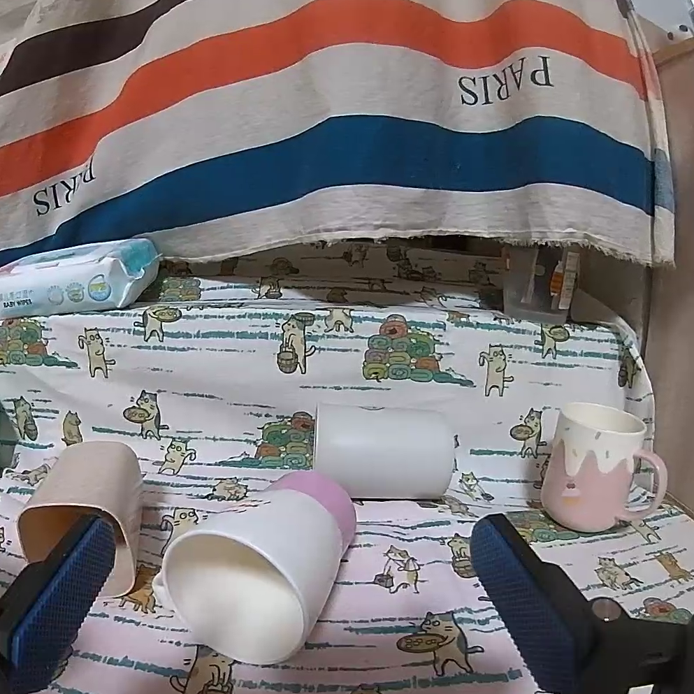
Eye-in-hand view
Is the white cup at [392, 452] too wide for gripper fingers that max out at 18 centimeters?
no
To place the striped cloth at [214, 89] at the white cup at [392, 452], which direction across the image would it travel, left or right?
right
To reach the pink-and-cream mug, which way would the white cup at [392, 452] need to slide across the image, right or left?
right
From the white cup at [392, 452], in which camera directions and by how much does the tall beige cup at [93, 474] lie? Left/right, up/down, forward/back please. [cm]
left 20.3 centimeters, down 0.6 centimeters and back 7.5 centimeters
To land on the pink-and-cream mug, should the striped cloth at [214, 89] move up or down on screen?
down
